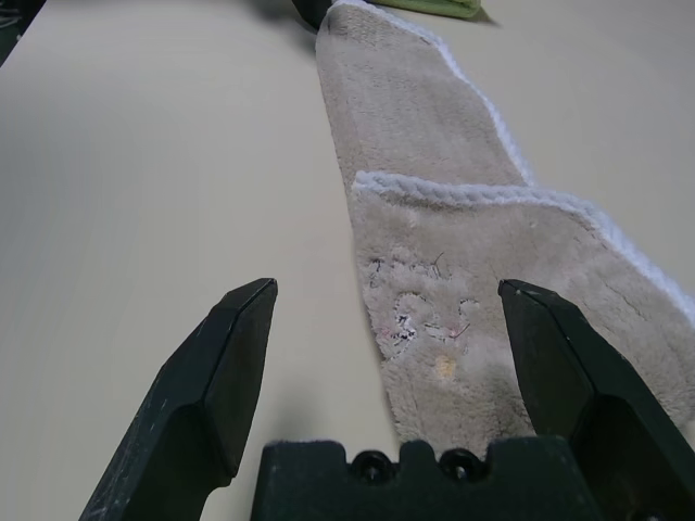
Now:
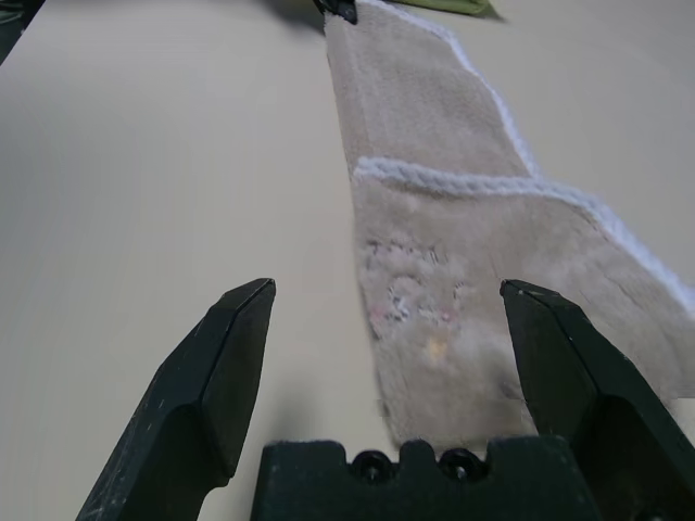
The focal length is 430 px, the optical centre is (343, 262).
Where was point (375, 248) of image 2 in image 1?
[377, 264]
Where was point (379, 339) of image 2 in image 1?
[387, 359]
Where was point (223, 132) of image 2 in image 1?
[215, 149]
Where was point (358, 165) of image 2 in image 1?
[356, 179]
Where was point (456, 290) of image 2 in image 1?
[461, 305]
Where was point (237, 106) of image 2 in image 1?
[228, 121]
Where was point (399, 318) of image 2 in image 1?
[406, 337]
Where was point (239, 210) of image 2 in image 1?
[236, 230]
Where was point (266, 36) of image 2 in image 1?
[254, 46]
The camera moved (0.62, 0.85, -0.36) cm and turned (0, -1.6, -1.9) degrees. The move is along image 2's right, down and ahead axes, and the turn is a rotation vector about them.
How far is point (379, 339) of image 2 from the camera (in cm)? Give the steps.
In image 1: (387, 359)
Lens distortion: small
With the camera's turn undone = (387, 359) rotated by (0, 1.6, 1.9) degrees = (396, 361)
Shift in y = 361 - 339 = 22 px
Pixels from centre = 361 - 262 = 99 px
Depth = (focal length × move down - pixels from centre × move ahead) / shift = (430 × 0.85 - 99 × (-0.36)) / 22 = (365.5 - (-35.64)) / 22 = 401.14 / 22 = 18.2 cm
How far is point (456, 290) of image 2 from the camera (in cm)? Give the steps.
In image 1: (461, 305)
Lens distortion: small
With the camera's turn undone = (461, 305) rotated by (0, 1.6, 1.9) degrees = (473, 309)
Shift in y = 309 - 290 = 19 px
Pixels from centre = 309 - 262 = 47 px
Depth = (focal length × move down - pixels from centre × move ahead) / shift = (430 × 0.85 - 47 × (-0.36)) / 19 = (365.5 - (-16.92)) / 19 = 382.42 / 19 = 20.1 cm
